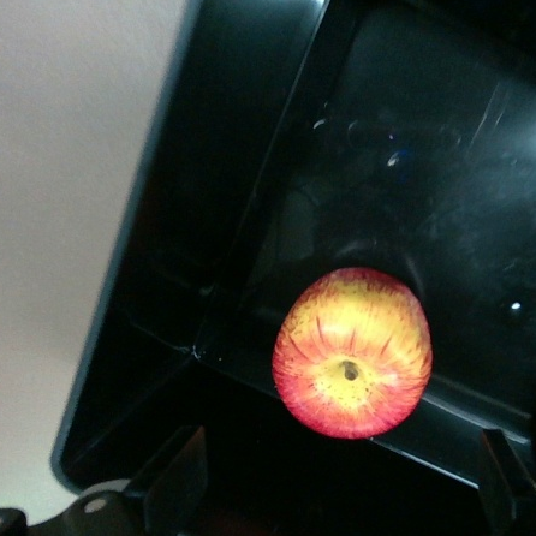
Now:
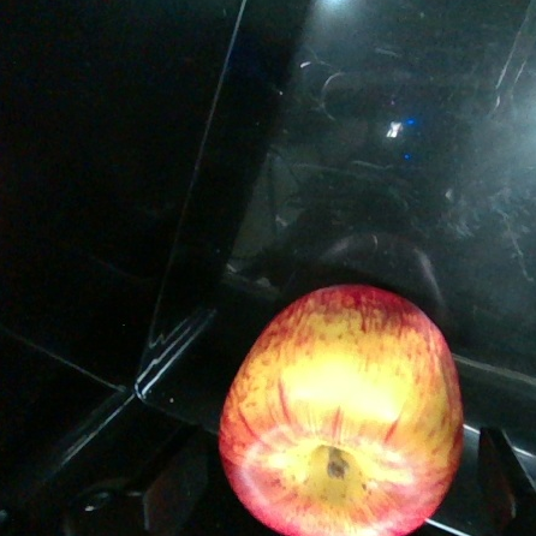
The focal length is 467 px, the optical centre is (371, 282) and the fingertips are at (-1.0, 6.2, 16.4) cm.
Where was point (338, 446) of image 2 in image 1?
[352, 359]
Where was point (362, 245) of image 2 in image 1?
[365, 244]
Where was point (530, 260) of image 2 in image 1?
[479, 256]
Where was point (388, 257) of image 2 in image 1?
[383, 253]
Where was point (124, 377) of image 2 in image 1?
[185, 342]
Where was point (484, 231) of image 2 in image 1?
[448, 235]
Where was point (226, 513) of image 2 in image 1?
[259, 434]
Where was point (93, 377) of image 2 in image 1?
[163, 342]
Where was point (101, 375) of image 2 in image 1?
[169, 341]
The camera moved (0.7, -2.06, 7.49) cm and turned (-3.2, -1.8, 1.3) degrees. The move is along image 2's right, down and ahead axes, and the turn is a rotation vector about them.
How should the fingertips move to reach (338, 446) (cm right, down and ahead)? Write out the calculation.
Match in image 1: (352, 359)
Lens distortion: small
Corrected for the turn = (352, 359) rotated by (3.2, 1.8, -1.3) degrees = (368, 333)
Shift in y = 333 - 446 = -113 px
Pixels from centre = 333 - 282 = 51 px
Depth = (focal length * move down - pixels from centre * move ahead) / shift = (467 * (-2.06) - 51 * 7.49) / (-113) = (-962.02 - 381.99) / (-113) = -1344.01 / (-113) = 11.9 cm
Right of the camera = (x - centre x) * depth / focal length = (338 - 371) * 11.9 / 467 = -0.8 cm
Down from the camera = (y - centre y) * depth / focal length = (446 - 282) * 11.9 / 467 = 4.2 cm
Offset = (right, down, depth) - fingertips = (-0.8, 4.2, 11.9) - (-1.0, 6.2, 16.4) = (0.2, -2.0, -4.5) cm
Between the fingers? no
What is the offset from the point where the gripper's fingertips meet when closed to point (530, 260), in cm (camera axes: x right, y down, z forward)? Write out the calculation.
Match in image 1: (479, 256)
Lens distortion: small
Corrected for the turn = (479, 256) rotated by (3.2, 1.8, -1.3) degrees = (494, 227)
Shift in x = 494 - 530 = -36 px
Pixels from centre = 494 - 371 = 123 px
Depth = (focal length * move right - pixels from centre * move ahead) / shift = (467 * 0.7 - 123 * 7.49) / (-36) = (326.9 - 921.27) / (-36) = -594.37 / (-36) = 16.5 cm
Right of the camera = (x - centre x) * depth / focal length = (530 - 371) * 16.5 / 467 = 5.6 cm
Down from the camera = (y - centre y) * depth / focal length = (260 - 282) * 16.5 / 467 = -0.8 cm
Offset = (right, down, depth) - fingertips = (5.6, -0.8, 16.5) - (-1.0, 6.2, 16.4) = (6.6, -7.0, 0.1) cm
Between the fingers? no
